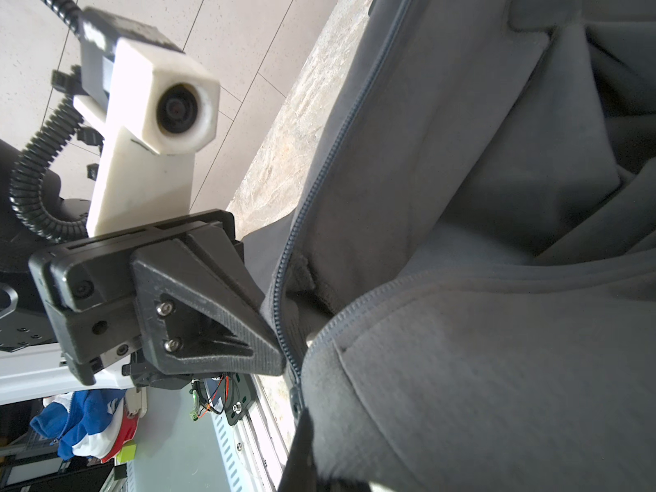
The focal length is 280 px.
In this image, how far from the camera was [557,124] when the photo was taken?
7.95 inches

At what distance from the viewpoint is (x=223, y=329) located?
134mm

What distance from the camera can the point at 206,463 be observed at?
1.448 feet

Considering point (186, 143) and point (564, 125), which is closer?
point (186, 143)

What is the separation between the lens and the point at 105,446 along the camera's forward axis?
1.827 ft

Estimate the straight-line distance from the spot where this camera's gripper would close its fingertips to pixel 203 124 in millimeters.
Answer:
115

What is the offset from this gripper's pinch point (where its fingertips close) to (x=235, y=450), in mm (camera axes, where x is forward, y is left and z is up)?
(311, 136, -236)

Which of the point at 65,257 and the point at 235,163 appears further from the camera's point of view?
the point at 235,163

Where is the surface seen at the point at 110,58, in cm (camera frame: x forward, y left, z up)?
(10.0, 7.8, 6.3)

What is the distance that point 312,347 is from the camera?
0.316ft

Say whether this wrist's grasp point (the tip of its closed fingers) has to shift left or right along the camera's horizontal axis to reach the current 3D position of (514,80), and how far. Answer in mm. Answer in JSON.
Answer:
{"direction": "right", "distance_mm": 128}

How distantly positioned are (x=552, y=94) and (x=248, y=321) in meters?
0.24

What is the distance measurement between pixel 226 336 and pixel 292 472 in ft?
0.27

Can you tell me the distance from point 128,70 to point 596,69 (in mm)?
273

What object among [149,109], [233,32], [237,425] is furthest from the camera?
[233,32]

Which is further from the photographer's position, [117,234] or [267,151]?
[267,151]

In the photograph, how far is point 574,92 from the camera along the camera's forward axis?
198mm

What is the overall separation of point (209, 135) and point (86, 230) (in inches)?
3.54

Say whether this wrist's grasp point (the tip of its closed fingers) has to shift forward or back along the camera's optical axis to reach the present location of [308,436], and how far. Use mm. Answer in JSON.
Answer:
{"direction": "back", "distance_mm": 18}

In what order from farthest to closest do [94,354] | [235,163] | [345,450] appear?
[235,163] > [94,354] > [345,450]

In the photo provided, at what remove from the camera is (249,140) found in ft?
2.07

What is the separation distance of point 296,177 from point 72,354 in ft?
1.29

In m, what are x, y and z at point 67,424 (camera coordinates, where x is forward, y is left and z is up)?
(0.529, 0.535, -0.342)

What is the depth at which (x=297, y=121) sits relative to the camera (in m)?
0.51

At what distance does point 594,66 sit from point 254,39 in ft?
1.76

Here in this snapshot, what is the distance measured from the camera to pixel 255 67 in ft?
1.86

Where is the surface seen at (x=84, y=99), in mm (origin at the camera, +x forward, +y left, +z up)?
(116, 103, 58)
